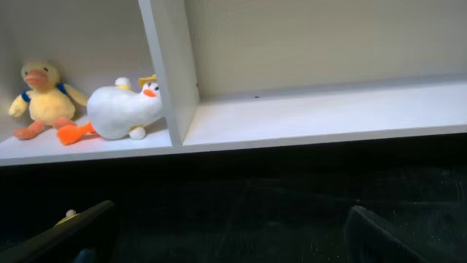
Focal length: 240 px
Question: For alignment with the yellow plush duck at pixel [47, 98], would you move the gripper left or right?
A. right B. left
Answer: B

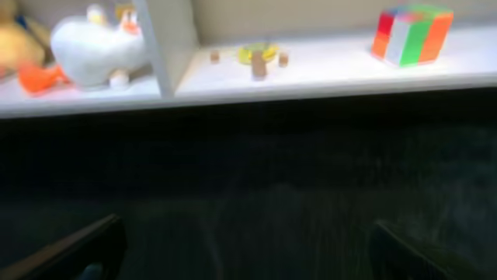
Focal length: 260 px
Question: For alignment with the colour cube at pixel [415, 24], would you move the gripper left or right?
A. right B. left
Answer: A

